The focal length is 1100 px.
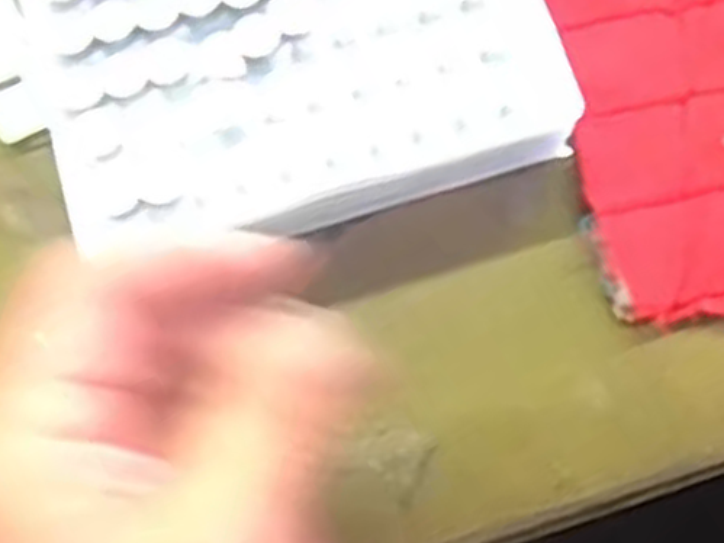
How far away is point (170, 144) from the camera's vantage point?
0.281 m

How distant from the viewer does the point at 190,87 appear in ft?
0.932

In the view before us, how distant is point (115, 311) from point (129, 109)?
93 millimetres

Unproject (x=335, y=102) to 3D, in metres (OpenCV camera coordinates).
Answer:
(-0.007, -0.043, 0.284)

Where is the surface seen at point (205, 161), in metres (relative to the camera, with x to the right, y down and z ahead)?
(-0.040, -0.028, 0.280)

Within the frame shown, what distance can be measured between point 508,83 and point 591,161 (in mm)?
35

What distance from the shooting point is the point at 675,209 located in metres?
0.292

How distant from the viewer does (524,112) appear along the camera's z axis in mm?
283

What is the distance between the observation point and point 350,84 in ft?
0.938

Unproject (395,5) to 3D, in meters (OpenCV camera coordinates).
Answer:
(0.009, -0.070, 0.294)

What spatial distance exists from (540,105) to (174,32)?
3.78 inches

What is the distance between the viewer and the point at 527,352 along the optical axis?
291mm

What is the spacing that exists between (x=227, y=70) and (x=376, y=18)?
4.2cm

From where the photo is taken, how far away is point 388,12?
29.4 centimetres

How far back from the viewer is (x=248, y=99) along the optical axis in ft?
0.930

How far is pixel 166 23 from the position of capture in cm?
28.8
